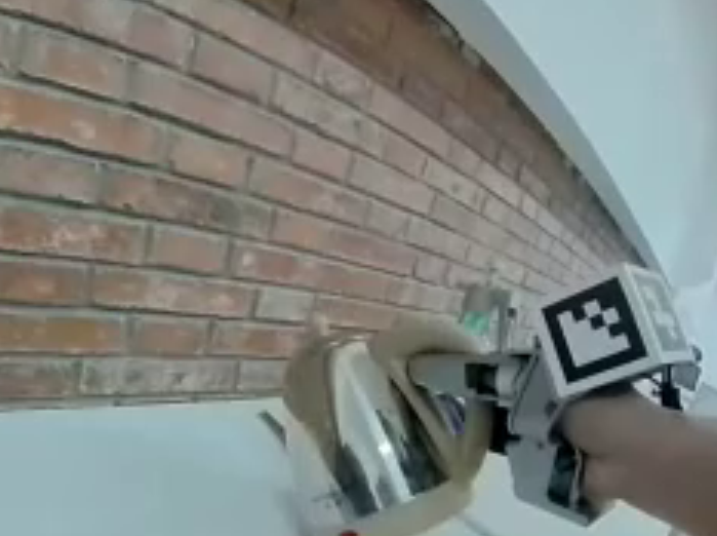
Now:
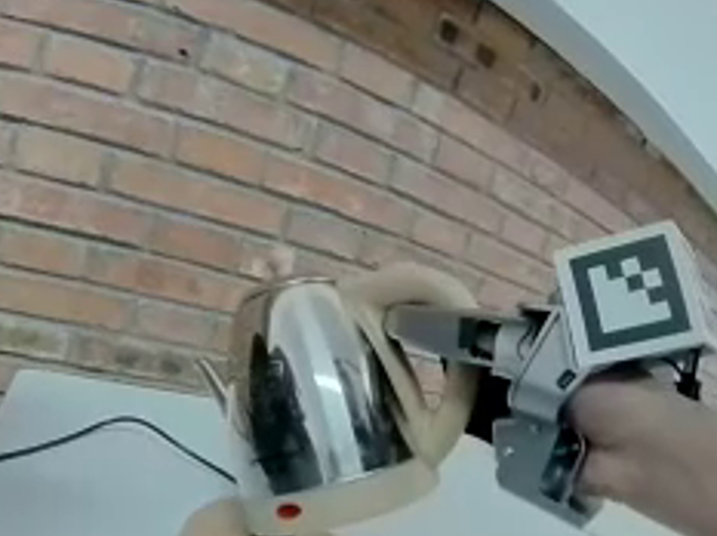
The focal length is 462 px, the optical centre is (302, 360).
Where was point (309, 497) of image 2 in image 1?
moved
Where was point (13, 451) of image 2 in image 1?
out of view
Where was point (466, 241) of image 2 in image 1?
[247, 167]
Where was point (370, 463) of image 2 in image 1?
moved
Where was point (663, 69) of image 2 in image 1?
out of view
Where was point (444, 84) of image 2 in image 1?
out of view
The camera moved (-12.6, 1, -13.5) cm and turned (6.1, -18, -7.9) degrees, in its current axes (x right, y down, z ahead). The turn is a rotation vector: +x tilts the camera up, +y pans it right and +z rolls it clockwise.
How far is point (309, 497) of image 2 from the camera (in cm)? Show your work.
Match in image 1: it moved, so can't triangulate
Estimated depth ≈ 30.4 cm
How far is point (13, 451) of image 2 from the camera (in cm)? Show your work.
Match in image 1: out of view, so can't triangulate
Estimated depth ≈ 41.3 cm
